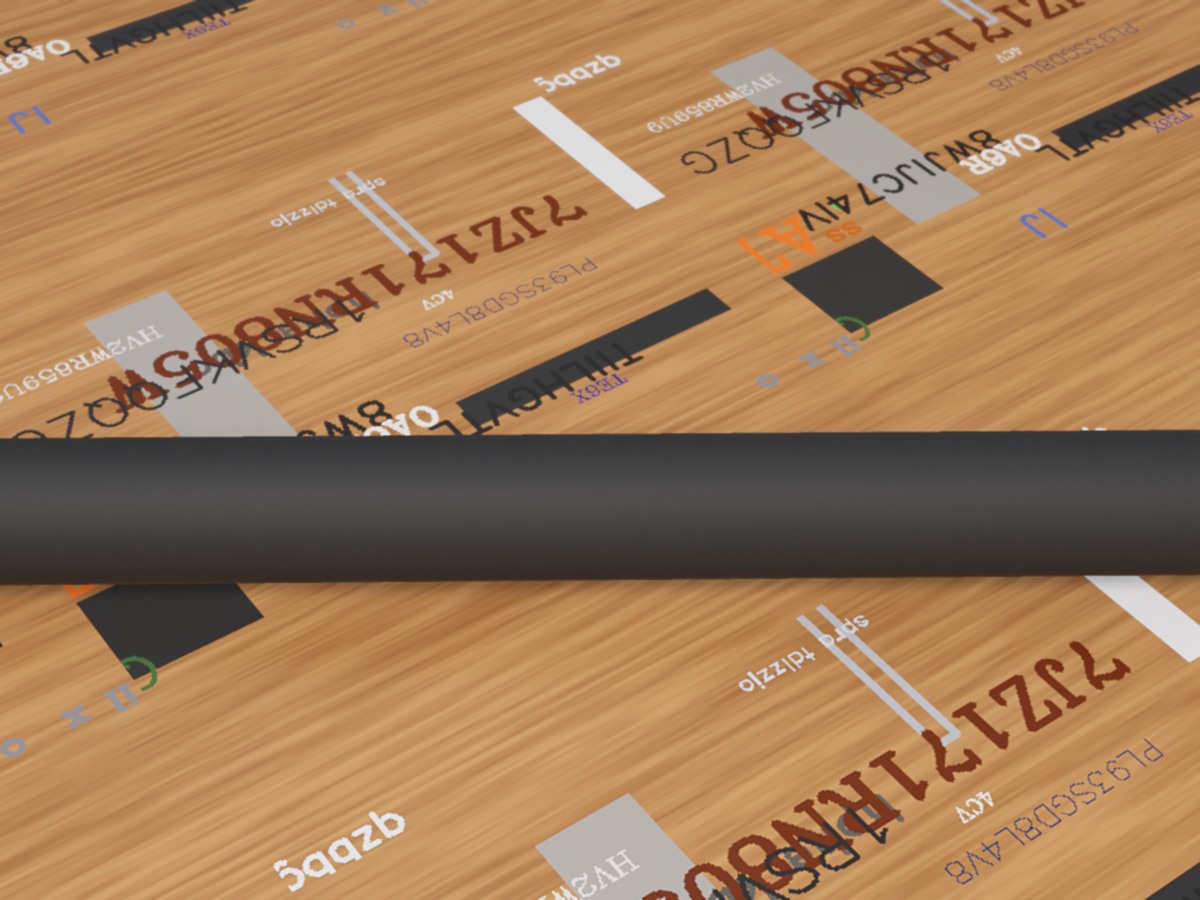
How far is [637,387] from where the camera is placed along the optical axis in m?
0.419

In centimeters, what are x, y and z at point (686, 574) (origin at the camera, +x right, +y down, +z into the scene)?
(1.4, 2.1, 37.1)

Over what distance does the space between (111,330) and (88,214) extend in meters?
0.039

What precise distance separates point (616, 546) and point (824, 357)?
0.263 ft

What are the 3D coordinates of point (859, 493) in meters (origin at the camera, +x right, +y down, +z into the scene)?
(0.043, 0.007, 0.364)

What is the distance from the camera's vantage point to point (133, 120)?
483mm

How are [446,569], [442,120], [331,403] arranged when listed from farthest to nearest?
[442,120] > [331,403] > [446,569]

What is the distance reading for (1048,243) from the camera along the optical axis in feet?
1.486

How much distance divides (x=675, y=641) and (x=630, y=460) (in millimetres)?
32

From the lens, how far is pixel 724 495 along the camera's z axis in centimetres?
36.4

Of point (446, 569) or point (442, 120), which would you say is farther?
point (442, 120)

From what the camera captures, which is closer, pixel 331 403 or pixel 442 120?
pixel 331 403

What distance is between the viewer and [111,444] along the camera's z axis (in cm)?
36.9

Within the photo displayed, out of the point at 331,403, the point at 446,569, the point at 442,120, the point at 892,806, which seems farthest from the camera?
the point at 442,120

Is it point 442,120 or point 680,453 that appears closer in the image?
point 680,453

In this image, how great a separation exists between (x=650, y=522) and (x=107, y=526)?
0.089 meters

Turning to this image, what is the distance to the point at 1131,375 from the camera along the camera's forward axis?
0.423 meters

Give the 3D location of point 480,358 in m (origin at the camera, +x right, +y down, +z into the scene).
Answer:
(-0.023, -0.018, 0.425)

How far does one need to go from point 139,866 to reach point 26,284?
14.8 cm

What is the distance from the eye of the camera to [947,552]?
0.367 m

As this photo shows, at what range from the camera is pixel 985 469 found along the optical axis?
1.202 ft

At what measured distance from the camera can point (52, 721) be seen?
0.357m

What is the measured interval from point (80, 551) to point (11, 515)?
1.3 cm
